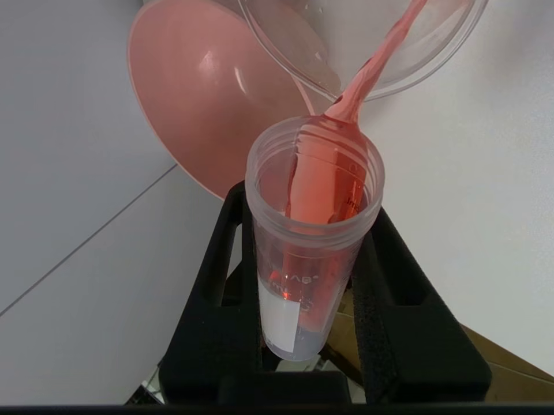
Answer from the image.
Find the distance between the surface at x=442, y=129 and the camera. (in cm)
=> About 23.6 cm.
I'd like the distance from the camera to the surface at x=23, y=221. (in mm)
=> About 308 mm.
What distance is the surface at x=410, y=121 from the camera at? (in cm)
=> About 24.6 cm.
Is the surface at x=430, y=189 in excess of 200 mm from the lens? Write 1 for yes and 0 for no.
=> 1
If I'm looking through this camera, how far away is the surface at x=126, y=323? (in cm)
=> About 52.4 cm.
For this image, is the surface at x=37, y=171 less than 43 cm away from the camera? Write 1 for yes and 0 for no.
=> 1
